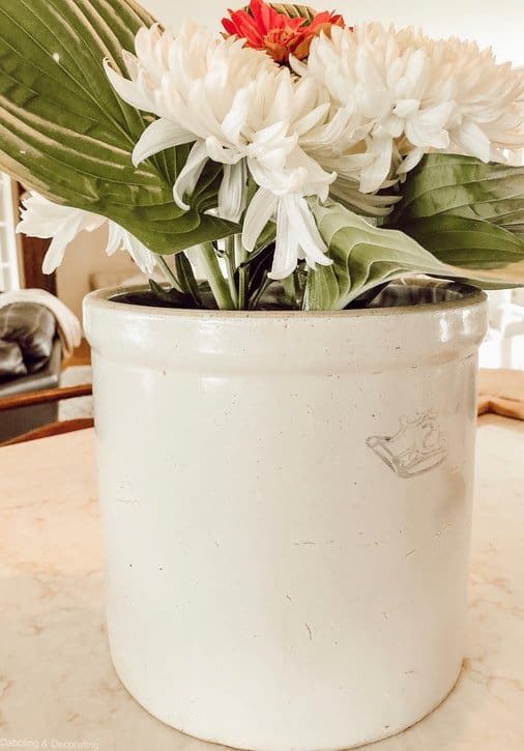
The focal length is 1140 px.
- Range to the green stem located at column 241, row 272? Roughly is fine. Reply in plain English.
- Looks like 738 mm.
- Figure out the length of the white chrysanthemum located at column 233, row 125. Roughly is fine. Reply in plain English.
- close to 162 mm
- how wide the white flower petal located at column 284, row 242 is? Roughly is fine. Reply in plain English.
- Just about 13 mm.
